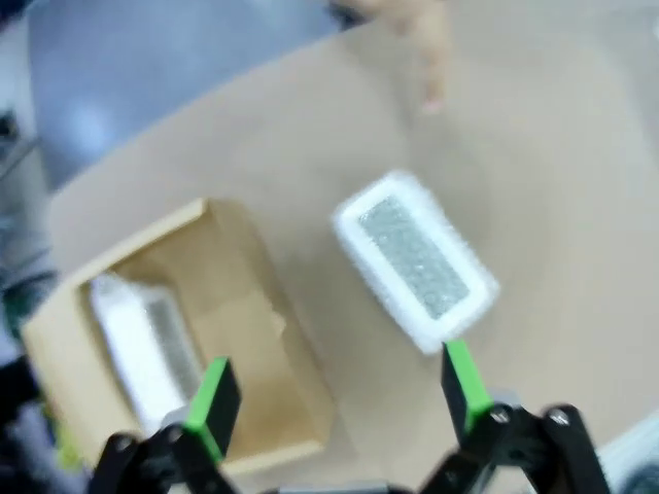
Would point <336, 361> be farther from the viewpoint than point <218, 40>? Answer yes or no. No
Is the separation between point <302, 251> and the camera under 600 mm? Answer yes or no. Yes
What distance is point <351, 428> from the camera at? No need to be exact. 385 mm
